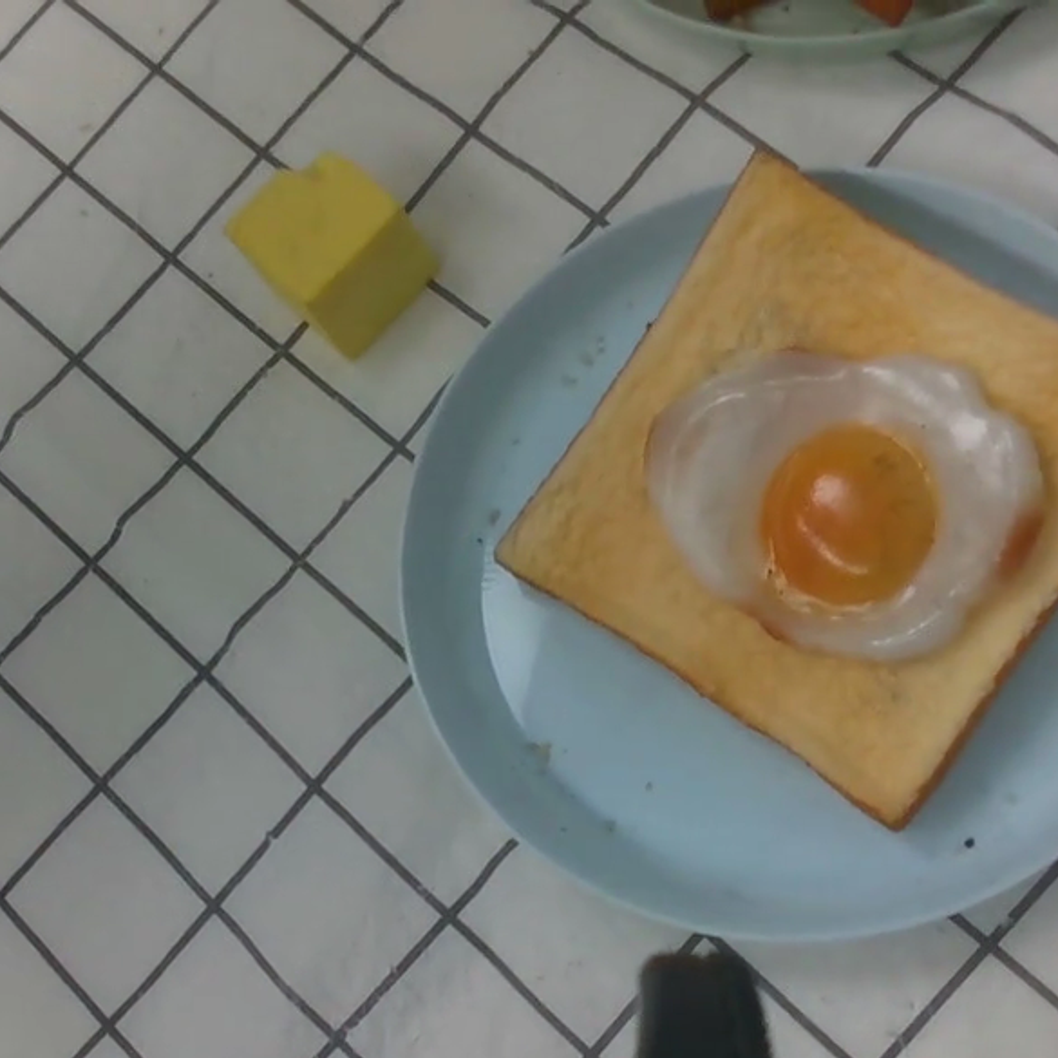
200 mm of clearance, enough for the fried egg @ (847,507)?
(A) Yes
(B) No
(A) Yes
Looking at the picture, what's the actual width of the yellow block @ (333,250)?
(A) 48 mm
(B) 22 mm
(A) 48 mm
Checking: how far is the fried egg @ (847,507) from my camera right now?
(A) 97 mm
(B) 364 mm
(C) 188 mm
(B) 364 mm
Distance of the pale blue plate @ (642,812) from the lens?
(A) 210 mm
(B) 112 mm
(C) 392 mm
(C) 392 mm
